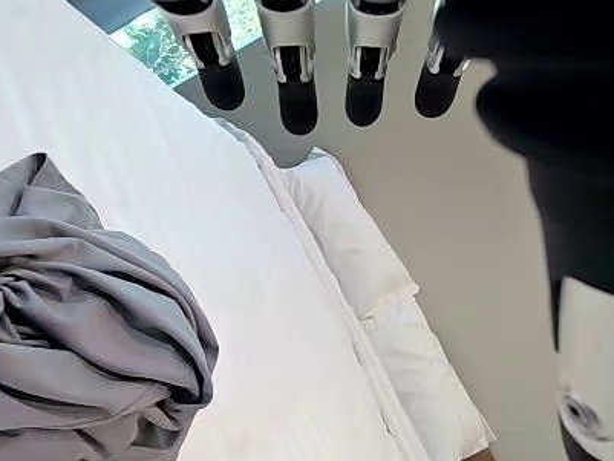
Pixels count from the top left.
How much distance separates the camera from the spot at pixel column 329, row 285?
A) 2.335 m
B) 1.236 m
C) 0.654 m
B)
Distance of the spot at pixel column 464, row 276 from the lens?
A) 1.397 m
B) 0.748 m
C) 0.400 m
A)
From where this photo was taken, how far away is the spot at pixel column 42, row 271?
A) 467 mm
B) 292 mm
B)
